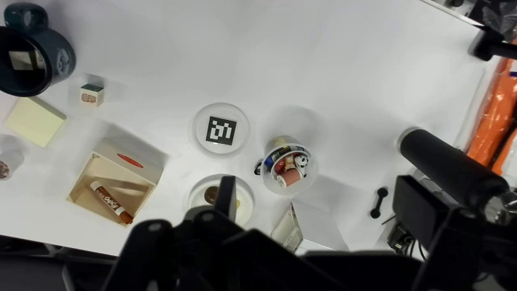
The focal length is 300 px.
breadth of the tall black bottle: 7.6 centimeters.
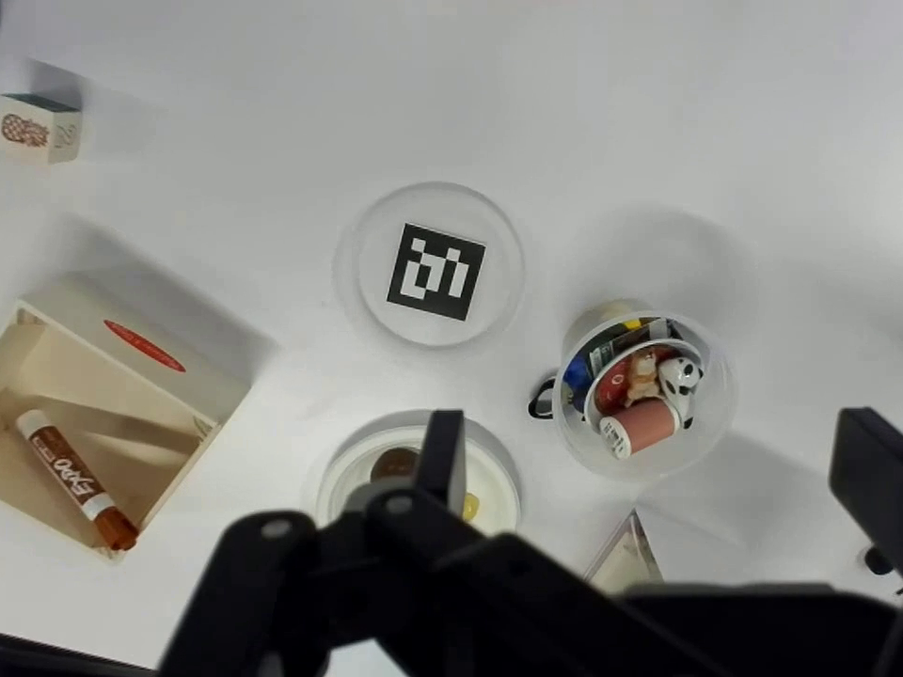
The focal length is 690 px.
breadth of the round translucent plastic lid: 12.5 centimeters.
